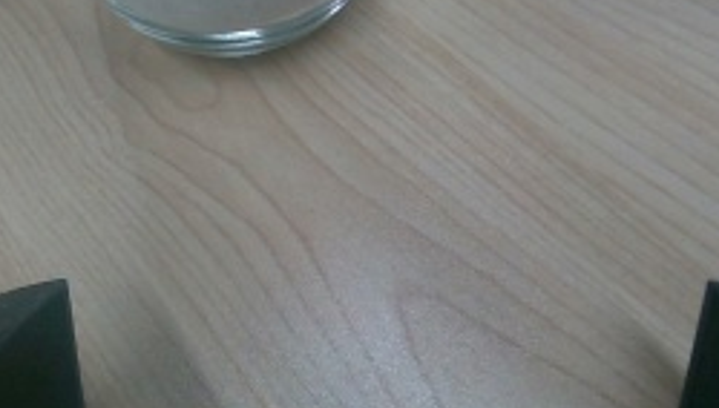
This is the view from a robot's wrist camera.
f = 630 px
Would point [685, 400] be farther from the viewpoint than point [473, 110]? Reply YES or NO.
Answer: NO
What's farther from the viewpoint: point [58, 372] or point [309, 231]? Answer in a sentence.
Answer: I think point [309, 231].
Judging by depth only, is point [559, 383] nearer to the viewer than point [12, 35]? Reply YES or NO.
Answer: YES
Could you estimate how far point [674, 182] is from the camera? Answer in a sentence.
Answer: It's roughly 11.0 centimeters from the lens.
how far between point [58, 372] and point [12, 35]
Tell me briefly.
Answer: roughly 8.1 centimeters
